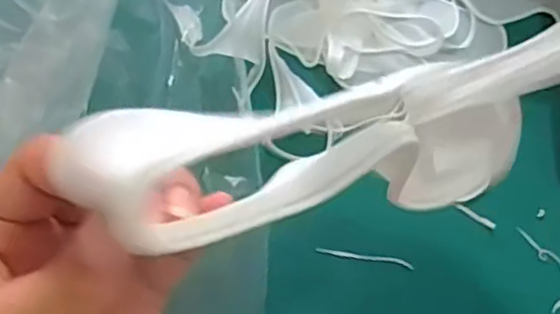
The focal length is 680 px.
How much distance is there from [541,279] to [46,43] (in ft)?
0.857

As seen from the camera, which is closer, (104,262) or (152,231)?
(152,231)

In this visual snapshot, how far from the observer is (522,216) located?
33.0cm

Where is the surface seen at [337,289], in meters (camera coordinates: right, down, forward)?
(0.028, 0.064, 0.322)

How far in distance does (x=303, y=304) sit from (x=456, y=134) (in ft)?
0.458

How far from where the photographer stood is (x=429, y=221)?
329 millimetres

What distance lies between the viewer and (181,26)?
1.239ft

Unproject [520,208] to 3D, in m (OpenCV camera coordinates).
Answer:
(0.120, 0.026, 0.332)

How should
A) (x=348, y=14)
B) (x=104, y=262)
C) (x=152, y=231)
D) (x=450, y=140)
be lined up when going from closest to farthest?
(x=152, y=231) < (x=104, y=262) < (x=450, y=140) < (x=348, y=14)

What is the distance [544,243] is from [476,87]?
0.533 ft

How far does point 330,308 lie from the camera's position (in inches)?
12.64

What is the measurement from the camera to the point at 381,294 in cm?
32.7

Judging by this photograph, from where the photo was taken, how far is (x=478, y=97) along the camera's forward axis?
7.73 inches

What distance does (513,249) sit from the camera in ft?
1.070

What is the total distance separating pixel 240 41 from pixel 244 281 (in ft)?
0.411

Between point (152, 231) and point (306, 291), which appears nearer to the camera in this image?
point (152, 231)

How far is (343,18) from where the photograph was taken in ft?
1.205

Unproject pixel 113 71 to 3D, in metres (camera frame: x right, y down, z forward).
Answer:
(-0.090, -0.046, 0.374)

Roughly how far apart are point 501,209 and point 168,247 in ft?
0.698

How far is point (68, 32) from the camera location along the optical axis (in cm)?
33.0

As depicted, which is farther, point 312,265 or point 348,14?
point 348,14

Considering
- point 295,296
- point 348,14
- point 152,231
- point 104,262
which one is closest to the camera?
point 152,231

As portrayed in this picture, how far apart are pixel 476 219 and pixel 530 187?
1.28 inches
